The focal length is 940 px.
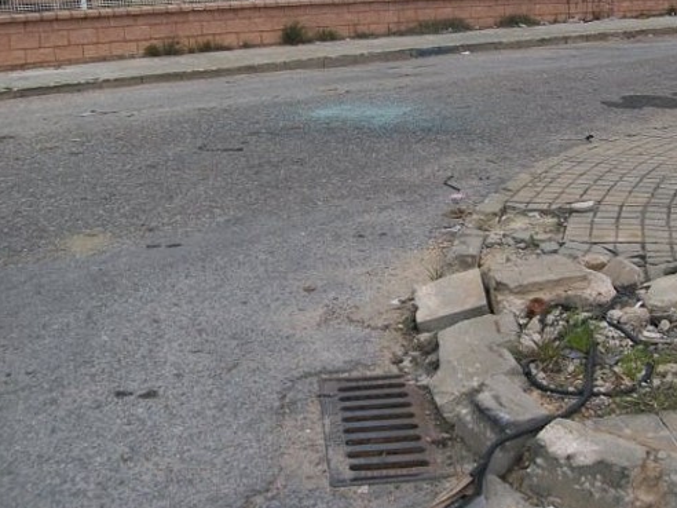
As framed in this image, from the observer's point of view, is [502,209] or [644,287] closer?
[644,287]

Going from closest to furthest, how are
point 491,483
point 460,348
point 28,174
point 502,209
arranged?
point 491,483
point 460,348
point 502,209
point 28,174

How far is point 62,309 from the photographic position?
15.9ft

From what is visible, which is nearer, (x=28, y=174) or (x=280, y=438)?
(x=280, y=438)

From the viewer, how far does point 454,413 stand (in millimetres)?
3564

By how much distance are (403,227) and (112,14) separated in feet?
35.1

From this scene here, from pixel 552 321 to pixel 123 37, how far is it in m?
12.7

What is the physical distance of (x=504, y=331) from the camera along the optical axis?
403 centimetres

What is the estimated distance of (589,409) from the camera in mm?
3380

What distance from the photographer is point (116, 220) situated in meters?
6.30

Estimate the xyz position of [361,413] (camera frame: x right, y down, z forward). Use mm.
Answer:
(90, 626, 3711)

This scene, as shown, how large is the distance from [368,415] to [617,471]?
107 centimetres

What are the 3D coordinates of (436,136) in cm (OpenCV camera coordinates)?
(89, -105, 842)

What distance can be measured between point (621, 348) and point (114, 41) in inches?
512

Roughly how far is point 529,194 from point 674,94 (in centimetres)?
510

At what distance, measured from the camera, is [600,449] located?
9.90 ft

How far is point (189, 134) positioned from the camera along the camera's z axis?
890 centimetres

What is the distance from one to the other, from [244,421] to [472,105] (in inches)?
269

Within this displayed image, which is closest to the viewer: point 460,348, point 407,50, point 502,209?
point 460,348

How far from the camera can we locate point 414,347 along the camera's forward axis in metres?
4.27

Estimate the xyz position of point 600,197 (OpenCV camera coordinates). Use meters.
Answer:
(1.66, -0.36, 5.90)

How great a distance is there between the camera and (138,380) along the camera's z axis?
13.1ft

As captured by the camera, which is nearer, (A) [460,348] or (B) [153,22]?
(A) [460,348]
